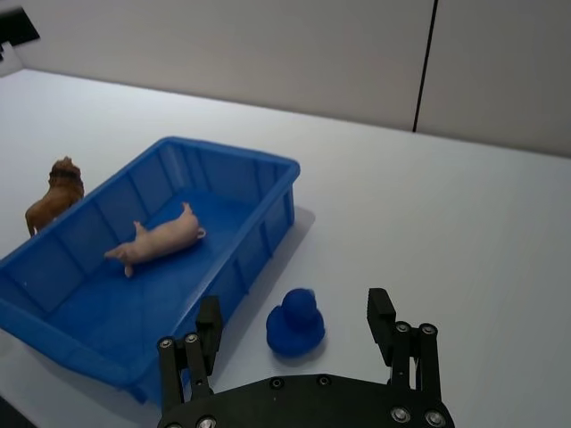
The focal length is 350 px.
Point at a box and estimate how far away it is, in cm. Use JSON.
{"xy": [232, 153], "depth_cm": 36.7}
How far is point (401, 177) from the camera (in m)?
0.431
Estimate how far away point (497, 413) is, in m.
0.238
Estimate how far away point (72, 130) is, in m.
0.599
